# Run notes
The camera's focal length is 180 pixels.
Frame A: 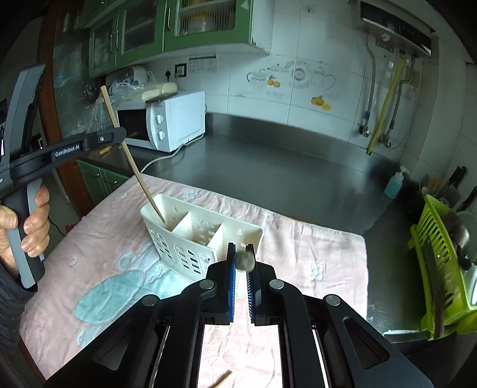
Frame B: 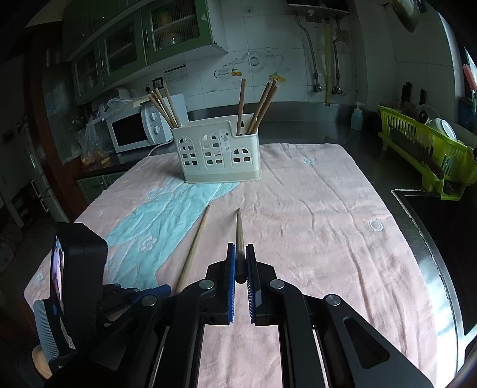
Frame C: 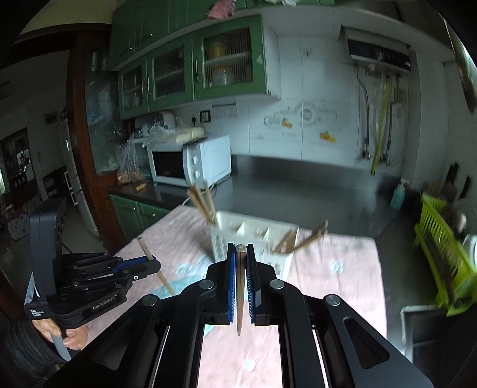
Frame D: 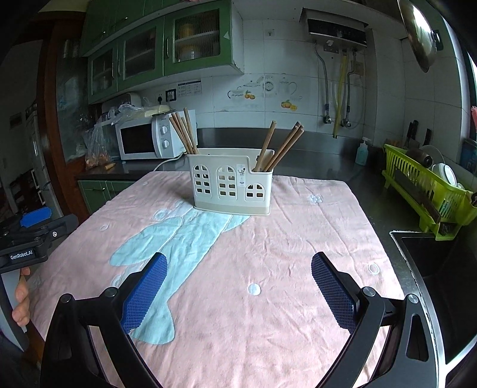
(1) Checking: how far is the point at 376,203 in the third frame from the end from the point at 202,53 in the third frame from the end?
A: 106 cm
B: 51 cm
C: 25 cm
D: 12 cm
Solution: A: 106 cm
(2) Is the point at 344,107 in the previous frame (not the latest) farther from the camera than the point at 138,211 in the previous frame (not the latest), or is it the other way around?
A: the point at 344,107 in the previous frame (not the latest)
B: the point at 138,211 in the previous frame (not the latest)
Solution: B: the point at 138,211 in the previous frame (not the latest)
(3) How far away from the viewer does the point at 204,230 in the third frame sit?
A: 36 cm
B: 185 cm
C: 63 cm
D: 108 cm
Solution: C: 63 cm
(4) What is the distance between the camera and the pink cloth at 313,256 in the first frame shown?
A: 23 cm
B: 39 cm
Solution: B: 39 cm
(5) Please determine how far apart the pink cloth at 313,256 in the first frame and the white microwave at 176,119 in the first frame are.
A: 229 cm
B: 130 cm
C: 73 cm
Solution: C: 73 cm
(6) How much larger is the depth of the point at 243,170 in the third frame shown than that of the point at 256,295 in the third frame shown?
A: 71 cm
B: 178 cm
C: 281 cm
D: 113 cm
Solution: D: 113 cm
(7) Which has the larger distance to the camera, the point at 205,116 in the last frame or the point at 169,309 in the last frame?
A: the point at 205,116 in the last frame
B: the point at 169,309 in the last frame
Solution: A: the point at 205,116 in the last frame
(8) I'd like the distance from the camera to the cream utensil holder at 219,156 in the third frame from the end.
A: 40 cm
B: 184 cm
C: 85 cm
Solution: A: 40 cm
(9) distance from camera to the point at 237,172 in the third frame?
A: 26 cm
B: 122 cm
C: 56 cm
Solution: B: 122 cm
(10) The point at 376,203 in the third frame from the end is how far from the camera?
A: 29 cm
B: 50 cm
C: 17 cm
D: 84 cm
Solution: A: 29 cm
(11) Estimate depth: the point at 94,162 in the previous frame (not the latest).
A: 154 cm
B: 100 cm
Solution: B: 100 cm
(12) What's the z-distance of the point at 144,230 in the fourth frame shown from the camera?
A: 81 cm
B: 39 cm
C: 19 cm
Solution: B: 39 cm
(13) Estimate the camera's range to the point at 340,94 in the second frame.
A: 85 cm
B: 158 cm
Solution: A: 85 cm
